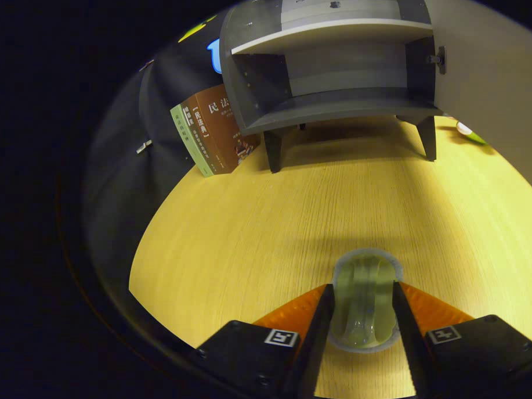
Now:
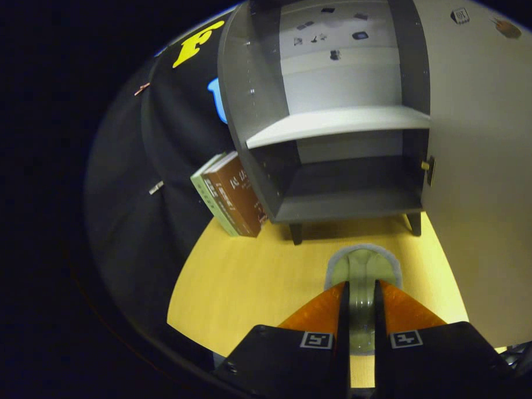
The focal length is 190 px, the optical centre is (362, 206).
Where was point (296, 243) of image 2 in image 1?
[274, 170]
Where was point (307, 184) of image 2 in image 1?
[294, 105]
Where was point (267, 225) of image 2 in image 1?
[246, 159]
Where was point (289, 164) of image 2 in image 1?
[278, 91]
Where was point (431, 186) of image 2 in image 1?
[446, 73]
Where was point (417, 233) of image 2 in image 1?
[432, 158]
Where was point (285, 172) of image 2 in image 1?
[271, 94]
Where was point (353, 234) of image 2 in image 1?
[347, 158]
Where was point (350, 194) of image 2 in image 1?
[344, 103]
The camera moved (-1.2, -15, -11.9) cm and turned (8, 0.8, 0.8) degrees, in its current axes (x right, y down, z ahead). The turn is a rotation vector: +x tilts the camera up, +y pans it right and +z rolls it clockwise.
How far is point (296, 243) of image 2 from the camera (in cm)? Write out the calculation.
Match in image 1: (274, 170)
Lens distortion: too large to triangulate
Estimated depth ≈ 49.6 cm
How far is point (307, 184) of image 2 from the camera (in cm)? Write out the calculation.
Match in image 1: (294, 105)
Lens distortion: too large to triangulate
Estimated depth ≈ 52.5 cm
